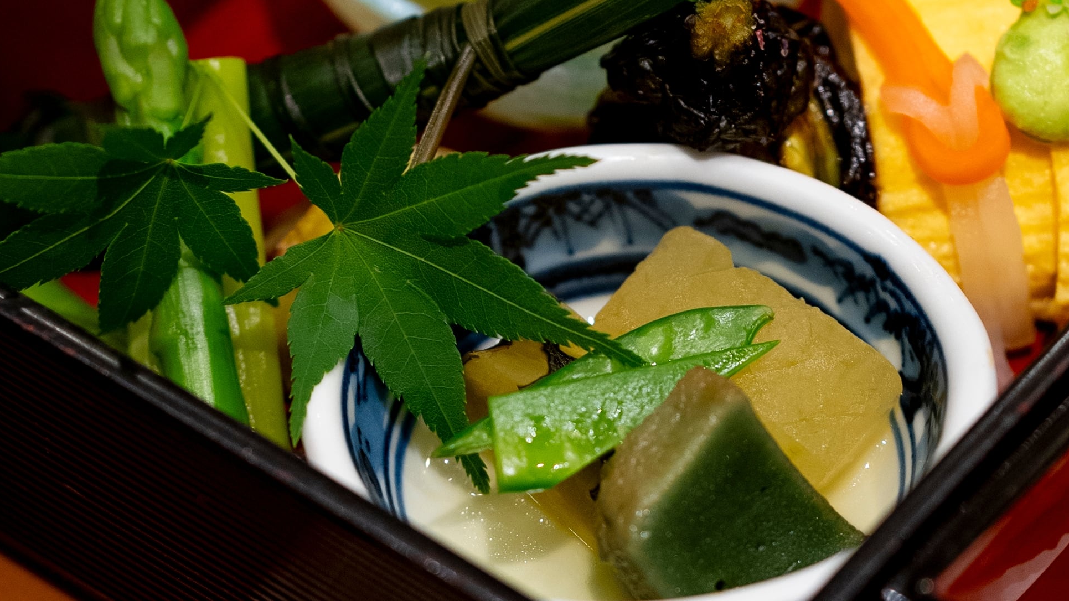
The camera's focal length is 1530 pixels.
### The length of the snow pea pod at (x=647, y=349) is what? Round it.
4 cm

### Could you estimate how far the bamboo leaf wrap at (x=507, y=48) is from the camera? Round it.
21 cm

### What distance is the tamagoyaki slice at (x=959, y=30) from the camera at? Round it.
22 cm

### Estimate how far from the lens the charred vegetable at (x=740, y=87) is. Round it.
20 cm

